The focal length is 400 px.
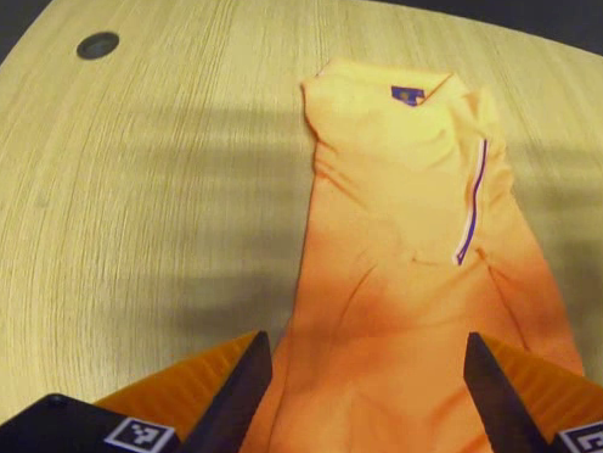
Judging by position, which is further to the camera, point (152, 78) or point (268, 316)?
point (152, 78)

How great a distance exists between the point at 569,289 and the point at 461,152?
7.34 inches

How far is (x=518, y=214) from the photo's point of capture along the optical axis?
1.043 feet

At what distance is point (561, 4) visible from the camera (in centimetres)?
40.3

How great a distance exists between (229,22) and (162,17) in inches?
3.83

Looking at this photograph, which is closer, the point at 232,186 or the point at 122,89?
the point at 232,186

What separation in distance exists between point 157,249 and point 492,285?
271mm

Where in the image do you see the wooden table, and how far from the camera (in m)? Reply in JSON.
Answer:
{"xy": [101, 196], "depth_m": 0.314}

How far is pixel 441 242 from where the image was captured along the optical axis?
1.005ft

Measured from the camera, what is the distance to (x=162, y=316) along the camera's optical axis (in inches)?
10.48

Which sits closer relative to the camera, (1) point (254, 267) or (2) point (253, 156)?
(1) point (254, 267)

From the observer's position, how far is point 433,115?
1.241 feet

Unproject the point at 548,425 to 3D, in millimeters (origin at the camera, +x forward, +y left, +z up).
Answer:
(76, -62, -64)

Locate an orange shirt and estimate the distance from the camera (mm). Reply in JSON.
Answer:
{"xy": [399, 270], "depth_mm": 293}

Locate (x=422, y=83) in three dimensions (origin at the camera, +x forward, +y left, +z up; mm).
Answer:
(406, -137, 187)

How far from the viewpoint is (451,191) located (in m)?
0.332

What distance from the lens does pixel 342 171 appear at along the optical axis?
33.1 centimetres

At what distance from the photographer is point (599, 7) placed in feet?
1.229

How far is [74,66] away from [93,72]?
0.120 ft
